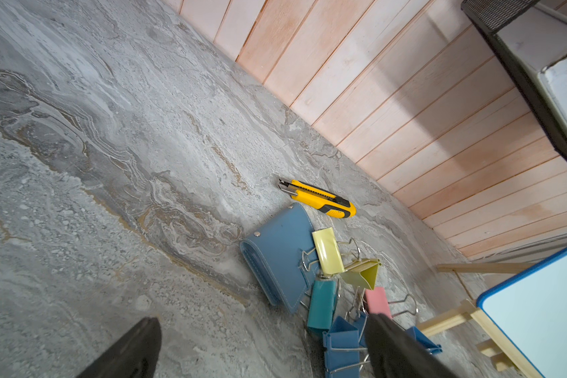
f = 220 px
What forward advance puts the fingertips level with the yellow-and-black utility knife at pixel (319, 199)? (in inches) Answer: 8.6 in
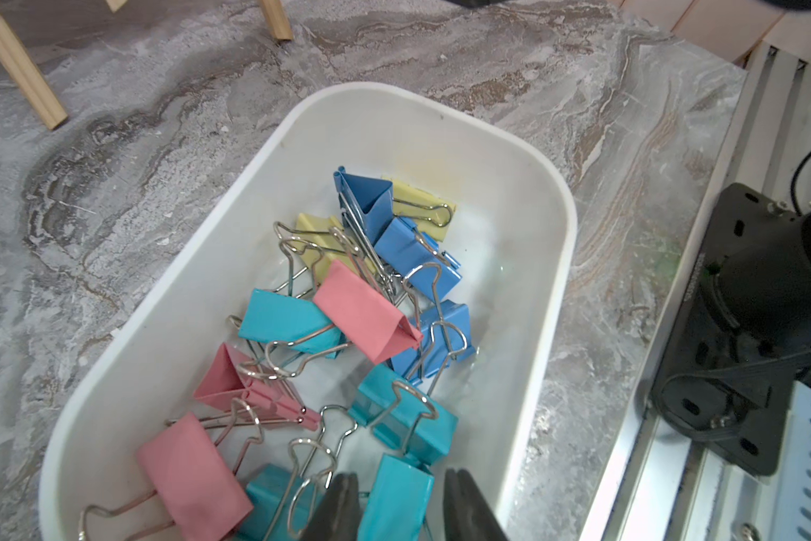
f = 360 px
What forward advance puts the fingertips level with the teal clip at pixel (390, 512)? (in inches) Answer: 0.9 in
